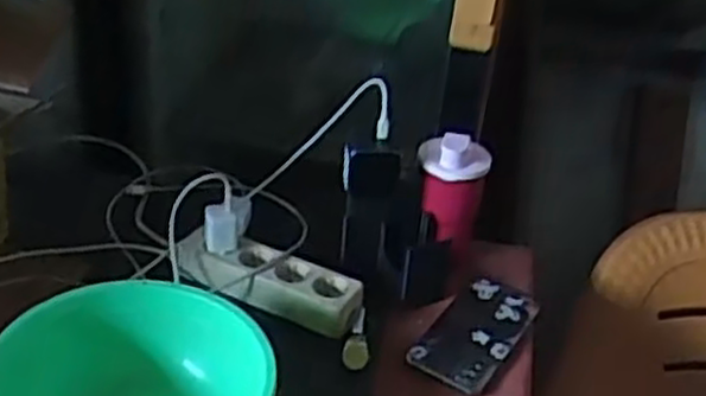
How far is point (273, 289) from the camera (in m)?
0.912
